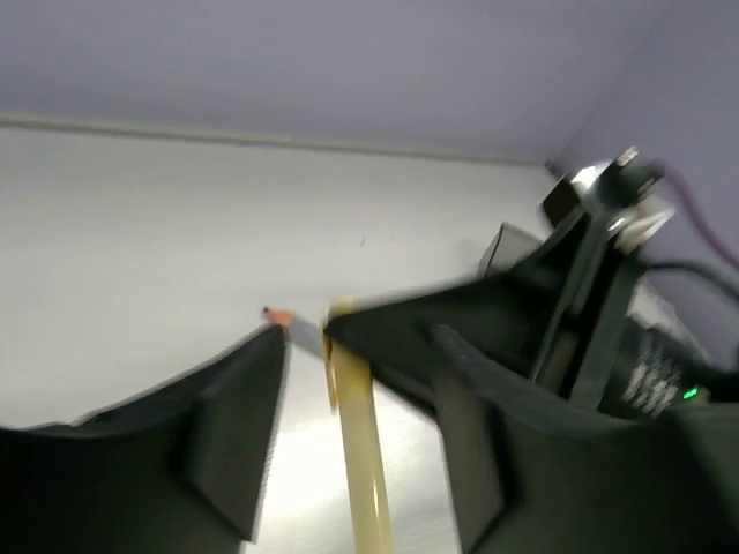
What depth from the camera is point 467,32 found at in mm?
658

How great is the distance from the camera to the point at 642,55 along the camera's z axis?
75.4 centimetres

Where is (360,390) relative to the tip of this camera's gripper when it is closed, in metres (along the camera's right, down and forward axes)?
(0.001, 0.026, 0.029)

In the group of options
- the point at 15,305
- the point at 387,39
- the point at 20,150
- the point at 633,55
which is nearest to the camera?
the point at 15,305

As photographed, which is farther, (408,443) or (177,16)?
(177,16)

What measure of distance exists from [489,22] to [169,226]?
1.747ft

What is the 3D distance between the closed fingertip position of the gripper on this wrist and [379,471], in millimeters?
57

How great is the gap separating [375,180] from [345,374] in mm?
527

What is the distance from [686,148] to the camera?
0.699 m

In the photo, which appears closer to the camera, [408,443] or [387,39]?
[408,443]

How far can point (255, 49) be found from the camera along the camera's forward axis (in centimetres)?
58.4

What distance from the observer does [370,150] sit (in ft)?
2.410

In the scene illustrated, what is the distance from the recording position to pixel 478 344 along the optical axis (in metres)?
0.179

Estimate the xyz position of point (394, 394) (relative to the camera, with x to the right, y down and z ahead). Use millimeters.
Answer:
(10, 51, 209)

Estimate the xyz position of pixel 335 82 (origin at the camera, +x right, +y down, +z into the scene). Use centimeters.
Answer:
(-5.4, -29.4, 65.7)

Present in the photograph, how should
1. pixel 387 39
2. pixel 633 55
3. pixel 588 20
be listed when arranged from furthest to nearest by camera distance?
pixel 633 55 → pixel 588 20 → pixel 387 39

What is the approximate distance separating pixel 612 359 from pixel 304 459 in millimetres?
278

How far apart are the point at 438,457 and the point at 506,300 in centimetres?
27.1

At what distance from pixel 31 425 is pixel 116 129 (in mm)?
399

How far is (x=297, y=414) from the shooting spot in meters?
0.397

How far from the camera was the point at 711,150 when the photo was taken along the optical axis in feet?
2.184

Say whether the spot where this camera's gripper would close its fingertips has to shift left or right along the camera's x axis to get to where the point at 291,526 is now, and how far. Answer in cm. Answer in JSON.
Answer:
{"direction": "left", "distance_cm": 5.5}

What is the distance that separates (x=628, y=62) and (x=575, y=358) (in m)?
0.818

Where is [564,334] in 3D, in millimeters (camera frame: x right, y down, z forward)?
(76, 20, 180)

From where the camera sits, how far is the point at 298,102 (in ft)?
2.175

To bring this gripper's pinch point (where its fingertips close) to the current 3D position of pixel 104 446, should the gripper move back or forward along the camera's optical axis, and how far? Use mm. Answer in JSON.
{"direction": "back", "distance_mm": 96}
